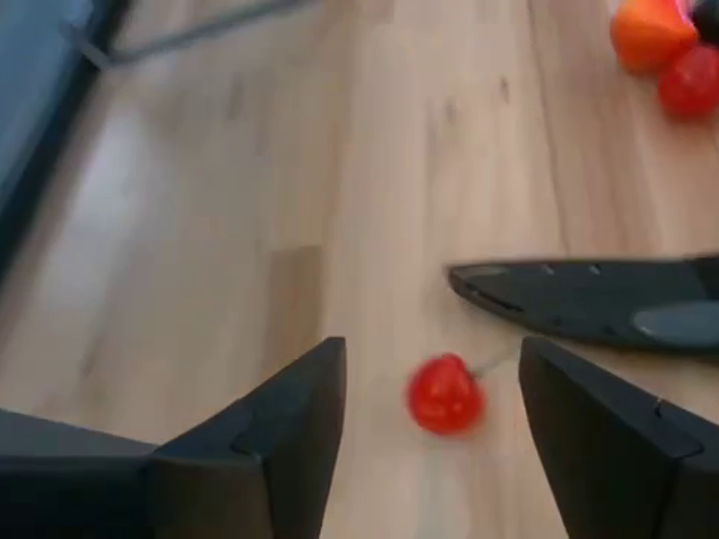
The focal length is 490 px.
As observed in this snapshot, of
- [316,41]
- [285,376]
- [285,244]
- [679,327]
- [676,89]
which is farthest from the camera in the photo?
[316,41]

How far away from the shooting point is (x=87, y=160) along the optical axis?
0.344 metres

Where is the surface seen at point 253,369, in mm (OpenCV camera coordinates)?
(-44, 42, 208)

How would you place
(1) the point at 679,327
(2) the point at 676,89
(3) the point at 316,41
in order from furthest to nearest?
(3) the point at 316,41 > (2) the point at 676,89 > (1) the point at 679,327

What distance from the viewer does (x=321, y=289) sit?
8.38 inches

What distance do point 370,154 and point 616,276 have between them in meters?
0.130

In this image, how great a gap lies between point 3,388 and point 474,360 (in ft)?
0.820

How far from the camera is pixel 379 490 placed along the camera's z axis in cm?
16.4

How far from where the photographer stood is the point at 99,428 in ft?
0.747

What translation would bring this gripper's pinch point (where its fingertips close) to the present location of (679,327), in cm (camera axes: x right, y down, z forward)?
(7.5, -0.3, 2.6)

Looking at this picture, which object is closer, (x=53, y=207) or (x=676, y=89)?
(x=676, y=89)

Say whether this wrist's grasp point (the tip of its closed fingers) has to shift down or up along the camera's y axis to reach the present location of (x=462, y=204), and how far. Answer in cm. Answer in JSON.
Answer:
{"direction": "up", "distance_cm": 4.8}

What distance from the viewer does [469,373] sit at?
168 millimetres

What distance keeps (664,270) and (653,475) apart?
0.361ft

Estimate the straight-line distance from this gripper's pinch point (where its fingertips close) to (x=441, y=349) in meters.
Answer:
0.071

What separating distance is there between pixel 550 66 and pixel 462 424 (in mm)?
167

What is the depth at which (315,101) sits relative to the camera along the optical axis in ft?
0.903

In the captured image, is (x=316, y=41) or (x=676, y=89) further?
(x=316, y=41)

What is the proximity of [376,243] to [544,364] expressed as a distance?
0.130 meters

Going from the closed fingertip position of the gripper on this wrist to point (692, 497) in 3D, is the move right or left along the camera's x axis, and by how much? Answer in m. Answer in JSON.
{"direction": "right", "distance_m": 0.019}

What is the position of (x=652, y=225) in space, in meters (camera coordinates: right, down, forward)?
(0.105, -0.016, 0.166)

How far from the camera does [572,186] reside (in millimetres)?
185

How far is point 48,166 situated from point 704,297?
402mm

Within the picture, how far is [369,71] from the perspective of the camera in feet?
0.880

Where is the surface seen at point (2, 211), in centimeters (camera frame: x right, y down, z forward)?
(-24.5, -4.0, 35.1)

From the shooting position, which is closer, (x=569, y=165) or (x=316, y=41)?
(x=569, y=165)

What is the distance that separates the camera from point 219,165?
0.283 m
